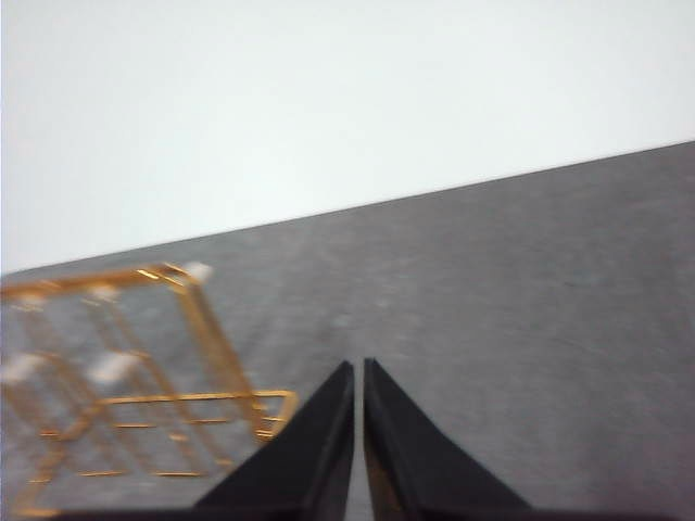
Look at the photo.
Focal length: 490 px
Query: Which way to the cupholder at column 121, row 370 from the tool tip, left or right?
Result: left
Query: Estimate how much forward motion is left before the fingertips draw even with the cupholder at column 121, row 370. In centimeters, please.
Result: 14.8 centimeters
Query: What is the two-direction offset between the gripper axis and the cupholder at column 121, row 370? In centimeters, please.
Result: left 14.2 centimeters, down 9.8 centimeters
